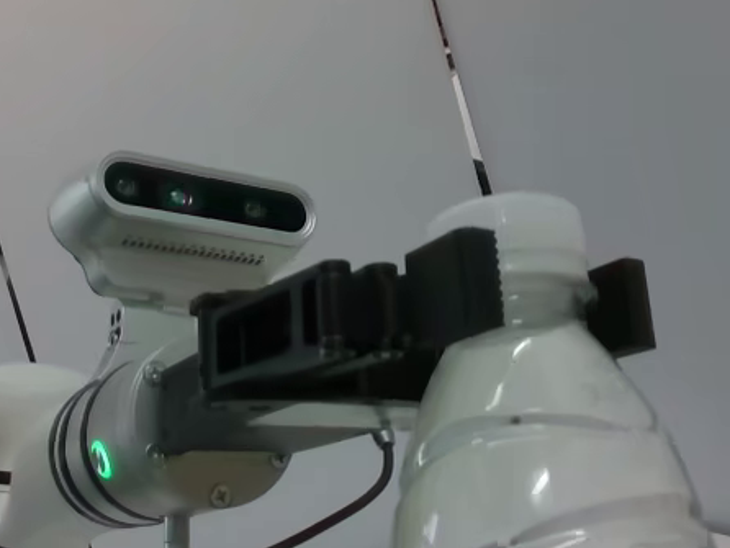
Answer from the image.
Pixel column 202, row 197 has a depth from the camera of 0.32 m.
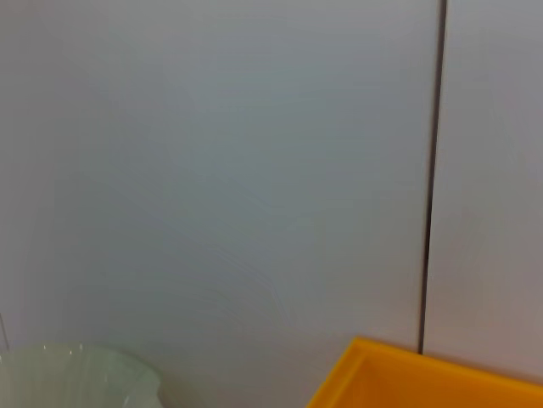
Pixel column 152, row 121 has a depth from the camera of 0.35 m.
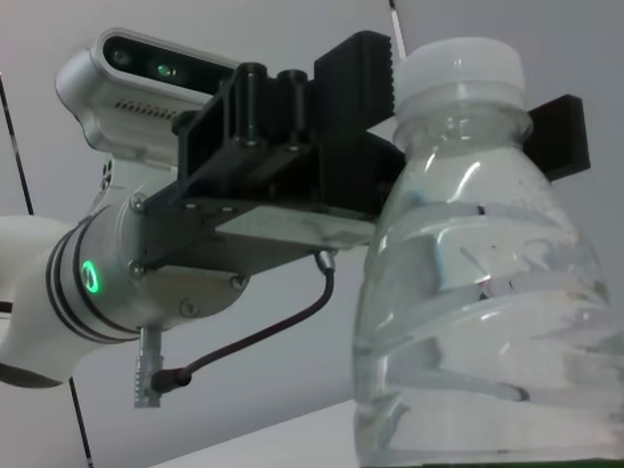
Pixel column 184, row 301 has a depth from the camera of 0.32 m.
